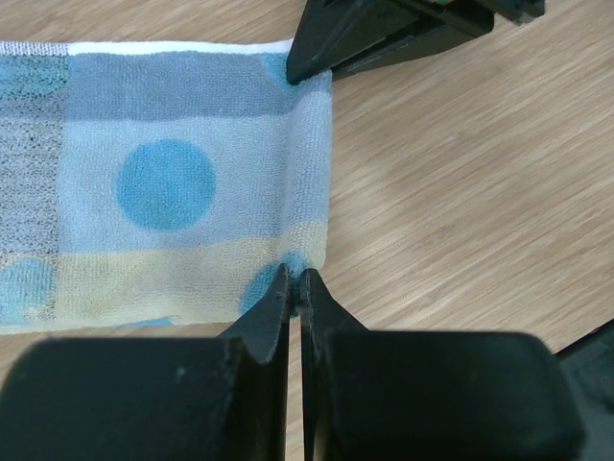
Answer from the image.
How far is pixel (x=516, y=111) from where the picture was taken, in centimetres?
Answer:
20.2 cm
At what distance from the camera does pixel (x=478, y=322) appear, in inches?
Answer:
8.1 in
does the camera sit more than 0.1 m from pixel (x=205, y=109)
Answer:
Yep
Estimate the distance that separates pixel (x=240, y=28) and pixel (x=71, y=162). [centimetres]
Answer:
10.6 cm
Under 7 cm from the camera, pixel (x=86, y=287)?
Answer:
Nope
